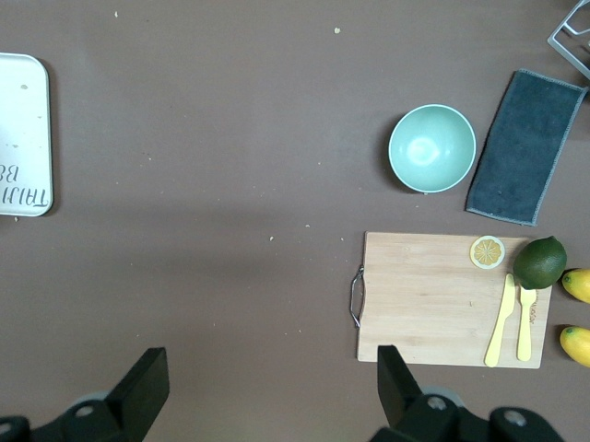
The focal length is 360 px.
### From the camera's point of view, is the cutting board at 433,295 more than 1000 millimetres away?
no

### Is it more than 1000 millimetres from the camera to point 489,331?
no

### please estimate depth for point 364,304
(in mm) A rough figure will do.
around 624 millimetres

